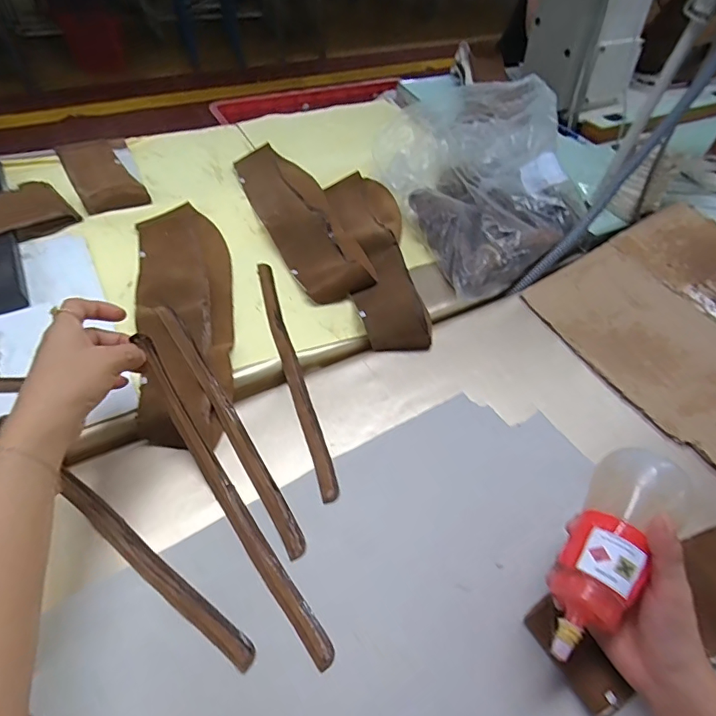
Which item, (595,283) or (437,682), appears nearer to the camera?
(437,682)

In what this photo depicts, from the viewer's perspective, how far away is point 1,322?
520 mm

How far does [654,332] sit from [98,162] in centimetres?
79.7

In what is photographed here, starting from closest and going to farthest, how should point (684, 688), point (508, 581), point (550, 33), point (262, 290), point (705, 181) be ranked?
point (684, 688), point (508, 581), point (262, 290), point (705, 181), point (550, 33)

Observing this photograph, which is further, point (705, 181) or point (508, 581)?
point (705, 181)

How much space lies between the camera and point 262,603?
0.384 meters

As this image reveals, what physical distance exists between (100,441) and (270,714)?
0.884 ft

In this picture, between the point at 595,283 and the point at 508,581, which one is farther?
the point at 595,283

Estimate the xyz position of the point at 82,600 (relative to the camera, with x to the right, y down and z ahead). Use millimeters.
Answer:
(-216, 190, 376)

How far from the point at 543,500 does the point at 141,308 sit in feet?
1.534

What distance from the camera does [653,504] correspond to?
1.101 ft

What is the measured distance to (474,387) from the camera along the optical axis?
0.536m

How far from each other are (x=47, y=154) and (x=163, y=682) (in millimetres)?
722

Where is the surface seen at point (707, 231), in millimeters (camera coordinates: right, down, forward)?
(488, -177, 669)

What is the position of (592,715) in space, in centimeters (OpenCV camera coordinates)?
(17.1, 26.1, 35.0)

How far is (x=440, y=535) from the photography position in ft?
1.420

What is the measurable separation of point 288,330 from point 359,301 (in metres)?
0.092

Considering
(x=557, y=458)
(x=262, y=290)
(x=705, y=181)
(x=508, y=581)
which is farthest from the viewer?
(x=705, y=181)

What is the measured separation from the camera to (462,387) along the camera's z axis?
535 millimetres

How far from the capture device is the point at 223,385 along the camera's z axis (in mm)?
497

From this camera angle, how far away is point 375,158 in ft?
2.407

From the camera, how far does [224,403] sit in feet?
1.596

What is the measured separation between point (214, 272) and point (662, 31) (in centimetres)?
106.0
